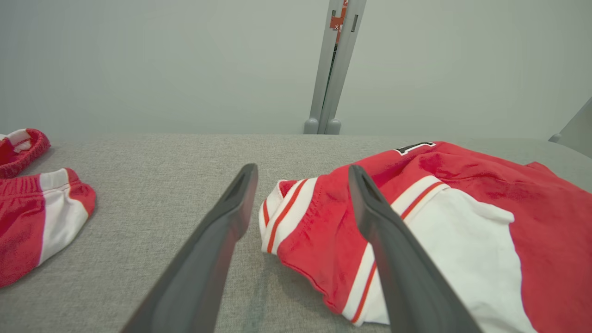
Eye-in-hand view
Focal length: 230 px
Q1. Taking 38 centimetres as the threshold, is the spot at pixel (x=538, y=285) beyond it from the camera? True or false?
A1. false

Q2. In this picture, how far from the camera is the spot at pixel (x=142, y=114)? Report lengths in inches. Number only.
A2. 21.7

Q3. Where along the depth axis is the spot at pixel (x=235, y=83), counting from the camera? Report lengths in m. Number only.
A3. 0.539

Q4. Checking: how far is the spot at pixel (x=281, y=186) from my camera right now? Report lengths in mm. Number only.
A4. 169

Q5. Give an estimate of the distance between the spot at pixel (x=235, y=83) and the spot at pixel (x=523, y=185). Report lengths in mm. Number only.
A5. 533

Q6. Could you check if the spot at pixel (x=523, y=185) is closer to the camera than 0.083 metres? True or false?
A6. false

